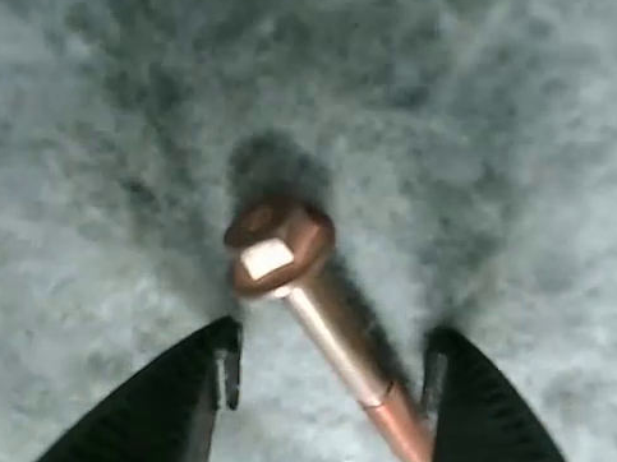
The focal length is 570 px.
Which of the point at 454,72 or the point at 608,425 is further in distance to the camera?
the point at 608,425

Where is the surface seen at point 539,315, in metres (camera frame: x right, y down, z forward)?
(0.042, 0.015, 0.107)

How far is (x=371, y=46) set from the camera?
83 millimetres

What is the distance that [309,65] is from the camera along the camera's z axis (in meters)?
0.085

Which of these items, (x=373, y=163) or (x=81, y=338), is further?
(x=81, y=338)

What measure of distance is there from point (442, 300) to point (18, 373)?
9.6cm

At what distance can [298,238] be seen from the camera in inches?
3.71

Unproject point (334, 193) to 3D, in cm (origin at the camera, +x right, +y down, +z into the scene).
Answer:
(0.4, -0.6, 9.9)

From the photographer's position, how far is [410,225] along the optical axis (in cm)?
9.9

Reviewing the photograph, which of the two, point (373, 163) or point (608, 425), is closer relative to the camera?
point (373, 163)

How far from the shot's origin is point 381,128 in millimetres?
90

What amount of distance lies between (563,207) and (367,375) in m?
0.049

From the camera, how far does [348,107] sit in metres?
0.090

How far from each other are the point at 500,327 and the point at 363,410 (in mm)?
34

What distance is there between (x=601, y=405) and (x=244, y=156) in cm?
8.6

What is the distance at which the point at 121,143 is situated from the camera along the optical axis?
0.318 ft

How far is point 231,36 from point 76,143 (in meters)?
0.034

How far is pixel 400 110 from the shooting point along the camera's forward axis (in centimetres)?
9.0

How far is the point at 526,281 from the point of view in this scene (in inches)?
4.06

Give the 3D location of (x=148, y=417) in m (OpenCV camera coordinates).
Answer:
(-0.025, 0.030, 0.091)

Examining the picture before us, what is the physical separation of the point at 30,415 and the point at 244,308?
0.065 metres
